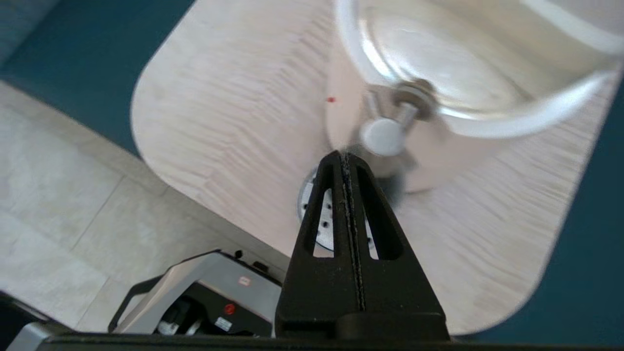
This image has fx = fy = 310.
the surface at x=148, y=202 camera range:
1199 mm
the surface at x=219, y=269 camera range:
918 mm
the surface at x=163, y=30 camera range:
843 mm
the surface at x=432, y=176 camera range:
336 mm
the surface at x=292, y=41 camera range:
501 mm
the surface at x=261, y=36 camera range:
504 mm
distance between the surface at x=261, y=36 and the surface at x=148, y=202:
941 mm
